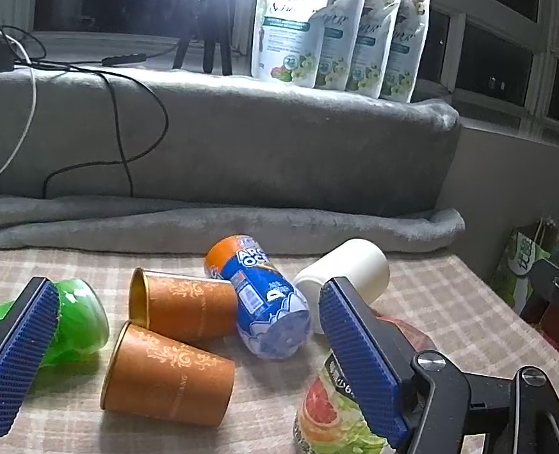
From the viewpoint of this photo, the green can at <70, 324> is 25.5 cm away.
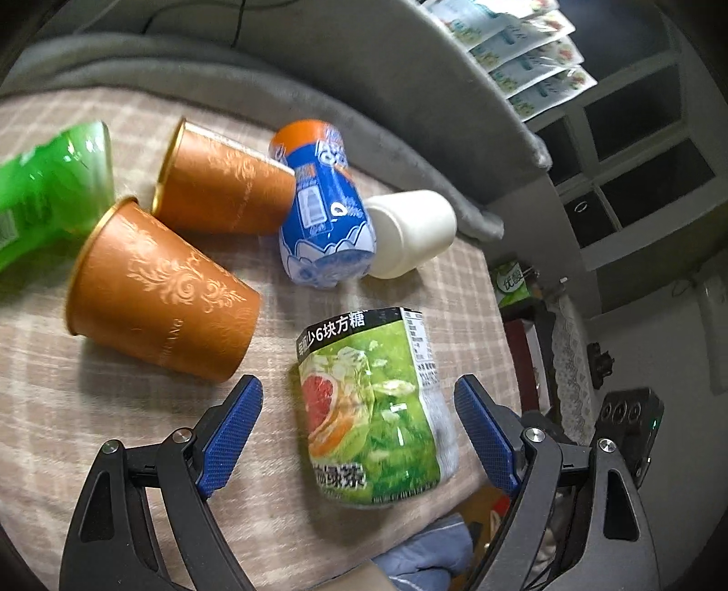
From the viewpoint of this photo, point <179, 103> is 17.1 cm away.
